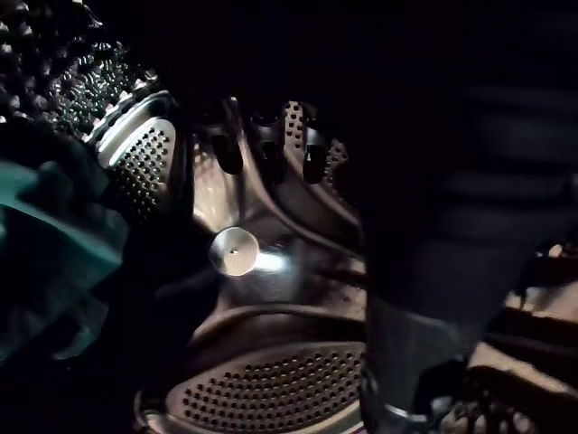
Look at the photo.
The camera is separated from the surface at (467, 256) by 2.9 inches.
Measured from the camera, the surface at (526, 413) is 4.4 inches away.
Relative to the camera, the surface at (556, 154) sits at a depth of 2.4 inches.
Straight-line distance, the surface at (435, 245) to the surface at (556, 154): 1.3 inches.
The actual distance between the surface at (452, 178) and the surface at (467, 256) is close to 0.9 inches.
